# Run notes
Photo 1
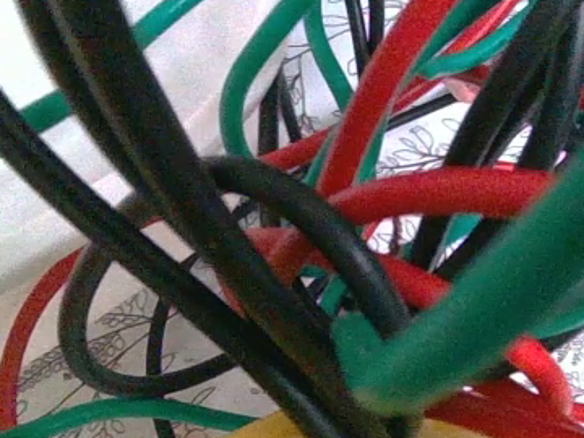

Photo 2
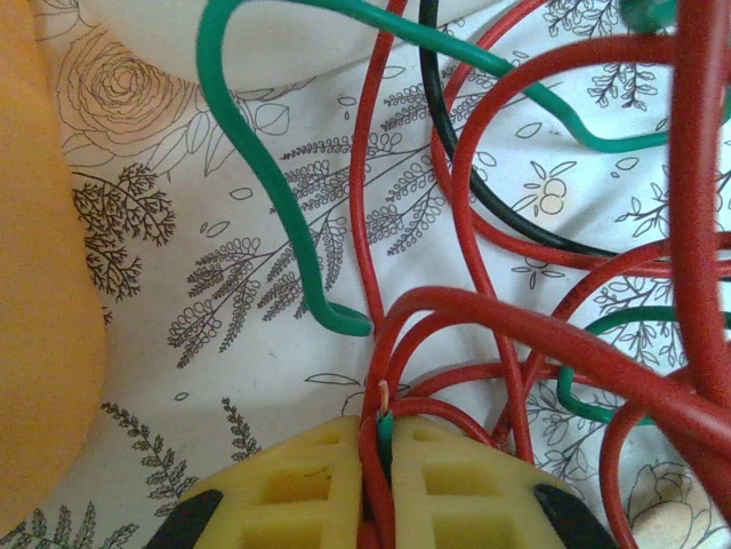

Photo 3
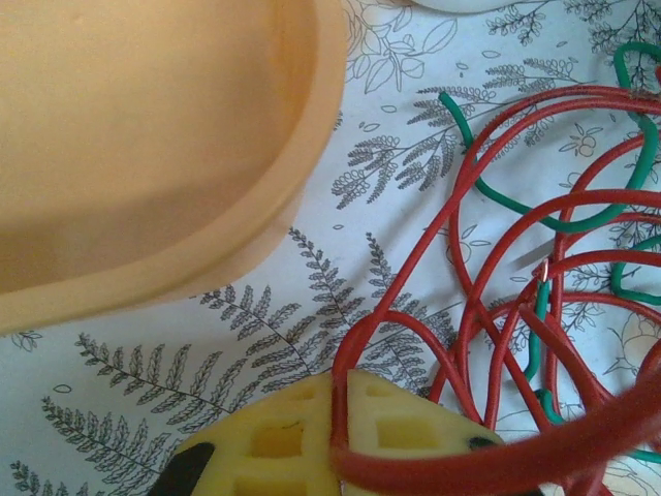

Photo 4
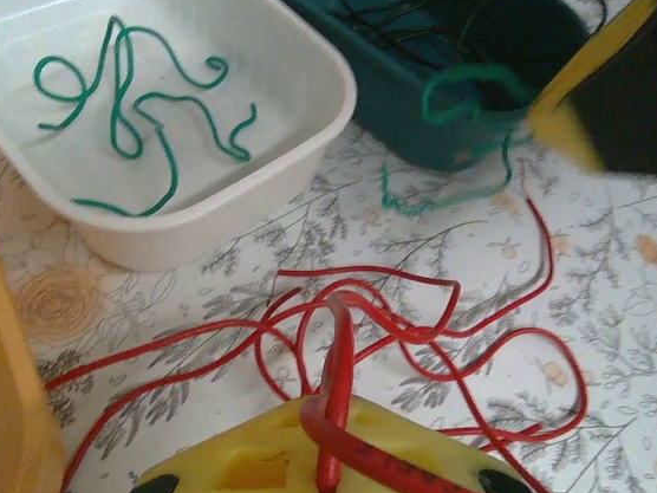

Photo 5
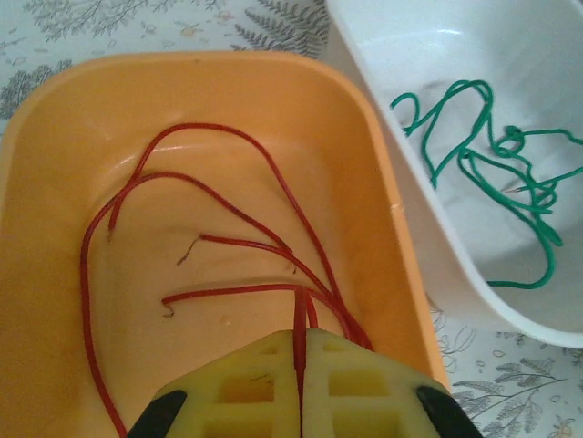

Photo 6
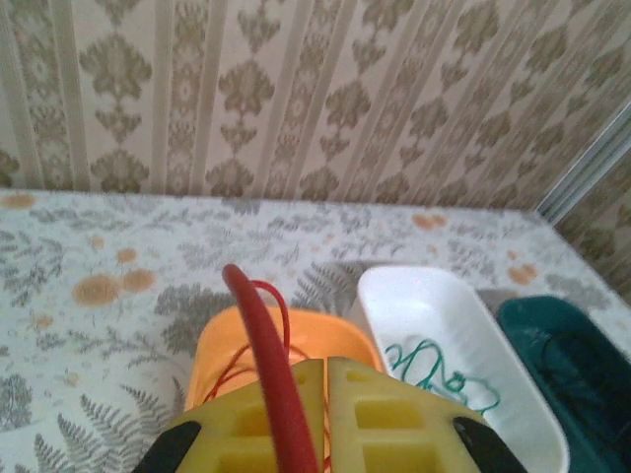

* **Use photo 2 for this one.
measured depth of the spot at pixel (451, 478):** 7.3 cm
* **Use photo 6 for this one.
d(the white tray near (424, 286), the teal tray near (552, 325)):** 20.5 cm
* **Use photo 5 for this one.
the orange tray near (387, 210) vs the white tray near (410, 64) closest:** The orange tray
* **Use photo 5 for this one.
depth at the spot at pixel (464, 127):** 25.5 cm
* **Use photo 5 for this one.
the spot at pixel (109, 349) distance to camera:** 17.6 cm
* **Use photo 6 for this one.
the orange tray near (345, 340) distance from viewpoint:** 37.9 cm
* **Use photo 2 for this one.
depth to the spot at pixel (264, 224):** 10.6 cm
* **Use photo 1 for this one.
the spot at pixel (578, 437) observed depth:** 5.9 cm
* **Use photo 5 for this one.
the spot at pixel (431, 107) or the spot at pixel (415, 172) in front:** The spot at pixel (415, 172)
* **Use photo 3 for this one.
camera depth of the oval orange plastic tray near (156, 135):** 13.6 cm
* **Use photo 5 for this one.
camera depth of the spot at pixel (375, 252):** 16.8 cm
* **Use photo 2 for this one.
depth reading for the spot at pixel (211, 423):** 9.9 cm
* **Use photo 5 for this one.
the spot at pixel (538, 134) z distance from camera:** 25.6 cm
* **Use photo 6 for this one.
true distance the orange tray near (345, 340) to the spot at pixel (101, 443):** 22.2 cm
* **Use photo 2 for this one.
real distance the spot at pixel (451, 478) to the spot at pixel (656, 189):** 7.9 cm
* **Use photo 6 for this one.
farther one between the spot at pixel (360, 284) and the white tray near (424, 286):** The white tray near (424, 286)
